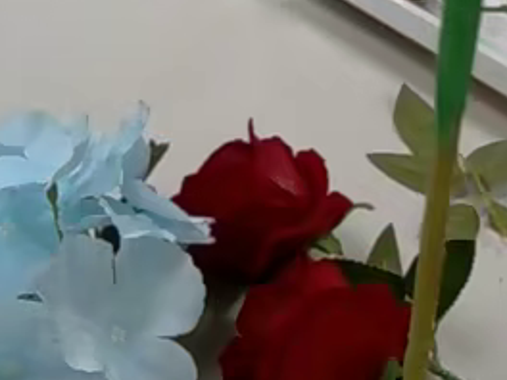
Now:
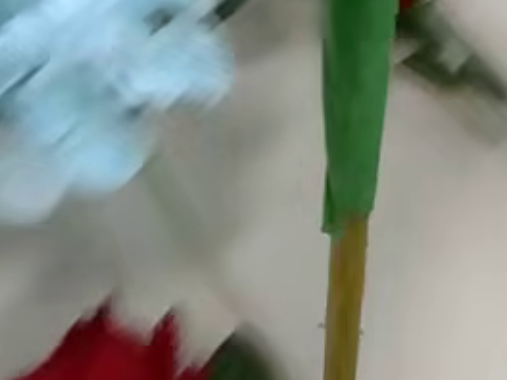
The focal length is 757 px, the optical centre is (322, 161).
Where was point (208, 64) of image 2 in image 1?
out of view
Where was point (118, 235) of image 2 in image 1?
out of view
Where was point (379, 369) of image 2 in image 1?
out of view
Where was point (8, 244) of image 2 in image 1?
out of view
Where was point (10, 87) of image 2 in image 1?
out of view
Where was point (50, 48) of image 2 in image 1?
out of view
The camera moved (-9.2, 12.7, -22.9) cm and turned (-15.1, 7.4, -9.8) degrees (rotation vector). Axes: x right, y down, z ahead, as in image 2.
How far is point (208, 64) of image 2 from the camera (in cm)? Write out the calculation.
In image 1: out of view, so can't triangulate
Estimated depth ≈ 30.0 cm
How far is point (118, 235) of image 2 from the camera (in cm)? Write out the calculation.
In image 1: out of view, so can't triangulate
Estimated depth ≈ 36.9 cm
